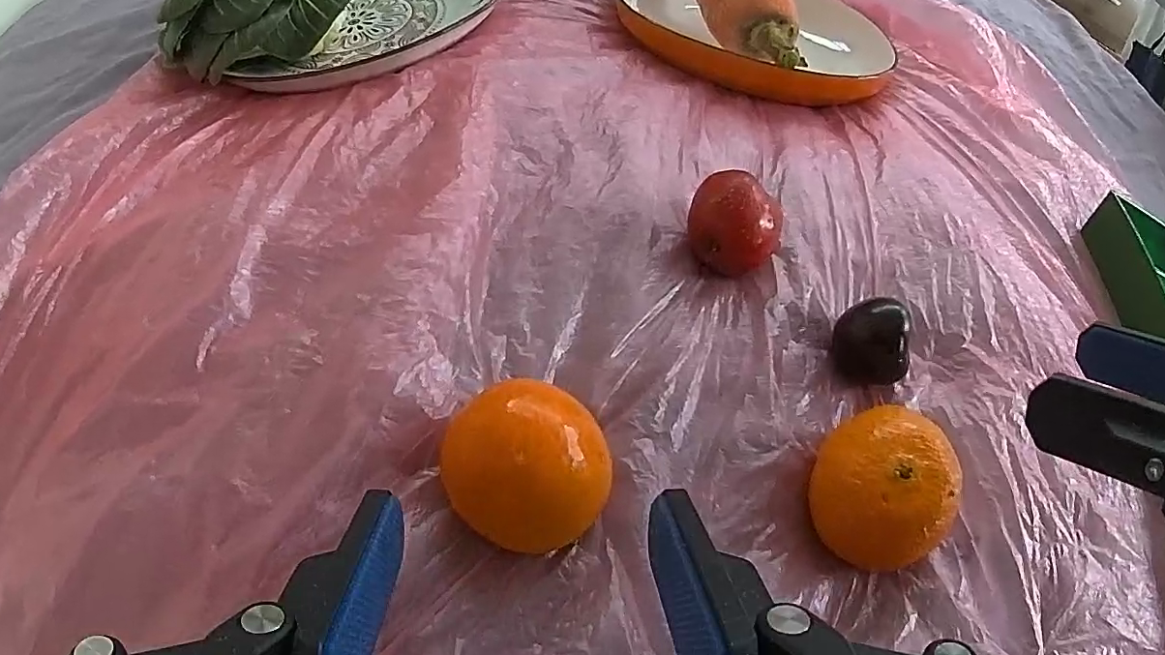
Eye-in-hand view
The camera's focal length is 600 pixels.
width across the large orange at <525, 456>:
0.04 m
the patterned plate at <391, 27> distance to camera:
0.29 m
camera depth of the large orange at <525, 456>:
0.13 m
